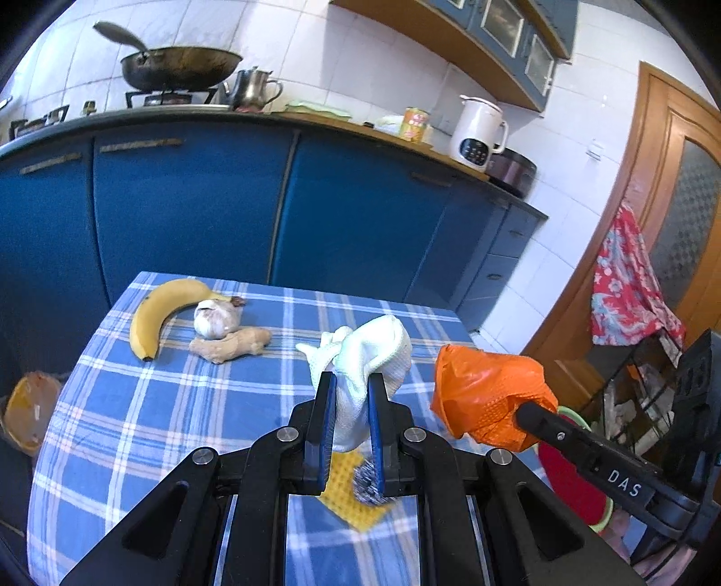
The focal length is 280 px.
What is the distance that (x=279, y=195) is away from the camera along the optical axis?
0.496m

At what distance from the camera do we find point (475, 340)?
144.4 centimetres

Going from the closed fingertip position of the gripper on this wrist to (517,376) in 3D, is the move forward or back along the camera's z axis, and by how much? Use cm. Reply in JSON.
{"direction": "forward", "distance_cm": 2.8}

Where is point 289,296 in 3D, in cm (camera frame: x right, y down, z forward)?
(-9.4, -1.7, 39.4)

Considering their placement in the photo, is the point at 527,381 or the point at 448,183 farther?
the point at 448,183

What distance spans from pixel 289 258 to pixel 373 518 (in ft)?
1.744

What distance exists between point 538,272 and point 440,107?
3.096 ft

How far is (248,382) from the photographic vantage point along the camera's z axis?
0.857 ft

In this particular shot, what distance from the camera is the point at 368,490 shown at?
170mm

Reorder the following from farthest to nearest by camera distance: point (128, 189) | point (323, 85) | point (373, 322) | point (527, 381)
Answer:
point (323, 85) > point (128, 189) > point (527, 381) > point (373, 322)

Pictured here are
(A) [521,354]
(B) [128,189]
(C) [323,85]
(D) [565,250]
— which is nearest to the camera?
(B) [128,189]

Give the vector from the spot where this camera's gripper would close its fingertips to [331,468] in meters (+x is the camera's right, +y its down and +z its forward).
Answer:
(-0.018, 0.098, 0.072)

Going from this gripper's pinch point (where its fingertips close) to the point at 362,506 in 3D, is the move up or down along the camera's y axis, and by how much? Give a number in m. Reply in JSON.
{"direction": "down", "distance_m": 0.120}

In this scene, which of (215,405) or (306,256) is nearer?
(215,405)

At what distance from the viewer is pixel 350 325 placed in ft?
1.248

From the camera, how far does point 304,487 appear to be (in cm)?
6.3

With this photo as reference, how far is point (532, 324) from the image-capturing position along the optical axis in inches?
48.75

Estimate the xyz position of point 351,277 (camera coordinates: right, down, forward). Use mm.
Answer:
(-8, -81, 735)

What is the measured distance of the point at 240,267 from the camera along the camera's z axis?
0.551 meters

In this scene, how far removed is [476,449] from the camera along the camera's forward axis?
26.2cm

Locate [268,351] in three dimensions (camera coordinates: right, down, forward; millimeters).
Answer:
(-97, 49, 301)

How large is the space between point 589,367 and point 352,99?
1589 mm

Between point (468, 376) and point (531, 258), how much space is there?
4.437 ft

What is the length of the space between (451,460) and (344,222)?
598 millimetres

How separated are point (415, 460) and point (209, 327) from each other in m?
0.270

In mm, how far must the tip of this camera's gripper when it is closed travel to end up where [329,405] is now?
36

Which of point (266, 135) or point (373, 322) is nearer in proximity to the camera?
point (373, 322)
